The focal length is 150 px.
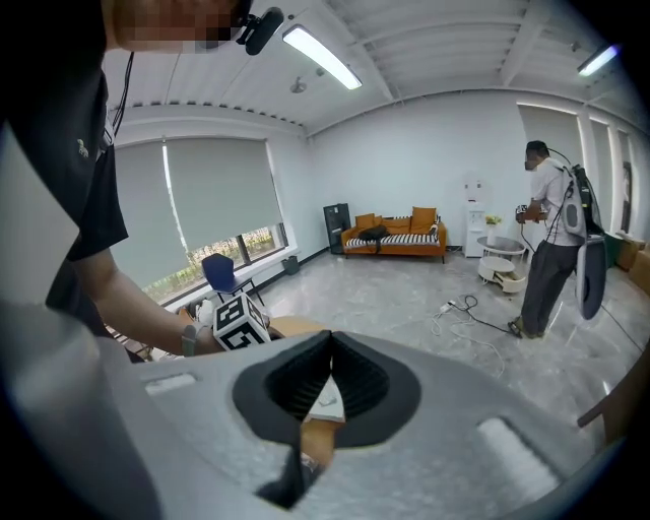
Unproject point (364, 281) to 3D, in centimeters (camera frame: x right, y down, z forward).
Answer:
(49.3, 37.1, 207.5)

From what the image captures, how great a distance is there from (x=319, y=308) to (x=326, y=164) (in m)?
3.034

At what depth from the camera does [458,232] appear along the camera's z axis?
7.315ft

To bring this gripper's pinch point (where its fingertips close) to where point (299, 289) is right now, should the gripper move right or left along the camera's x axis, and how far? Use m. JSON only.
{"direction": "left", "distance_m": 0.431}

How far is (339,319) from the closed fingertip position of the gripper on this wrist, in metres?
1.502

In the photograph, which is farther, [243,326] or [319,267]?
[319,267]

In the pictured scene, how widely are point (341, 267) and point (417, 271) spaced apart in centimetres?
124.4

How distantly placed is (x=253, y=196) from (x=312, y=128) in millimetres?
2087

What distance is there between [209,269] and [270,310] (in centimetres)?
96.0

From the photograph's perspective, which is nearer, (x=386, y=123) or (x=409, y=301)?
(x=409, y=301)

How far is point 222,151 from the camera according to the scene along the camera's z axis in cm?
187.9

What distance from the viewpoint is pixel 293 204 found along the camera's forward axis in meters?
2.970

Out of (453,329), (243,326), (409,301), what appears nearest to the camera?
(243,326)

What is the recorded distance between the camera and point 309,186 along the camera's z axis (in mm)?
3281

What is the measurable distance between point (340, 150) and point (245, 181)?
2023 millimetres

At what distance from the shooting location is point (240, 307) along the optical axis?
8.46 inches

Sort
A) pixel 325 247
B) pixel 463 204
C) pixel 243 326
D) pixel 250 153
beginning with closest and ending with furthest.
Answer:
pixel 243 326 < pixel 463 204 < pixel 250 153 < pixel 325 247

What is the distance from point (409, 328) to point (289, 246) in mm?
2624

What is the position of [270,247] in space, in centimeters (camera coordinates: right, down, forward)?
(-117.4, -15.9, 299.0)

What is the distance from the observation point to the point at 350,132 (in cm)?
262.0

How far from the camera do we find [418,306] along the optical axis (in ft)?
4.552

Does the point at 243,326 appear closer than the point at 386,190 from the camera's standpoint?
Yes

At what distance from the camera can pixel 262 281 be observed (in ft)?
8.184

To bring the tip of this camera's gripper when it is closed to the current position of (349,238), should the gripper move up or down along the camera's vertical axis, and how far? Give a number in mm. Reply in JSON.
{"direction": "up", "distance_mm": 380}

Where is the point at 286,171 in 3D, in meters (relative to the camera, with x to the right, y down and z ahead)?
(-0.832, -1.679, 2.781)

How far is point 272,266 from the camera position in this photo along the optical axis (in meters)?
2.659

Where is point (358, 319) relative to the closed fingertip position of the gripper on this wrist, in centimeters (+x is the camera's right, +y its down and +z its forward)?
(29.6, 58.0, 131.8)
